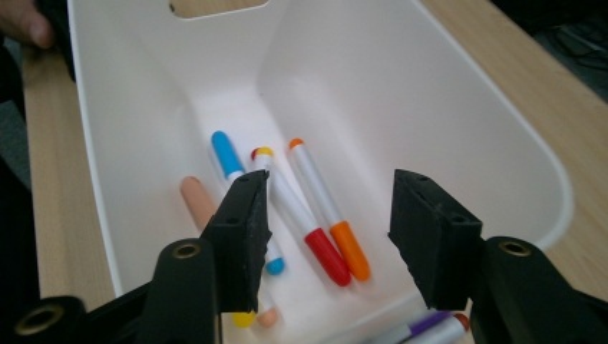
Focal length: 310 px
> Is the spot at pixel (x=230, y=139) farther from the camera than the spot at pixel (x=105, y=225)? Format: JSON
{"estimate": true}
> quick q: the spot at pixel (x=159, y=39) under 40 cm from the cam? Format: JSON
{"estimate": true}
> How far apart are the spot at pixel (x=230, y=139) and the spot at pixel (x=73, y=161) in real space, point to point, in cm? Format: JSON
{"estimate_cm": 13.8}
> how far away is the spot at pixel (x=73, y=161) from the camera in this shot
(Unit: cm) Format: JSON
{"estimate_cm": 27.4}
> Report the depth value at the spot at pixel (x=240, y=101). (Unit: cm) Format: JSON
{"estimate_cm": 31.6}
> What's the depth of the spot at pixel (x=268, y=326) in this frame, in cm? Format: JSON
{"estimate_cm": 21.9}
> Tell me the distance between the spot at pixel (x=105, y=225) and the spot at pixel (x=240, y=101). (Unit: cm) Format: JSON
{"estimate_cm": 23.2}
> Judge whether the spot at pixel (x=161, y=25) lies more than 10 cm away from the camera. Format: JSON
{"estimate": true}
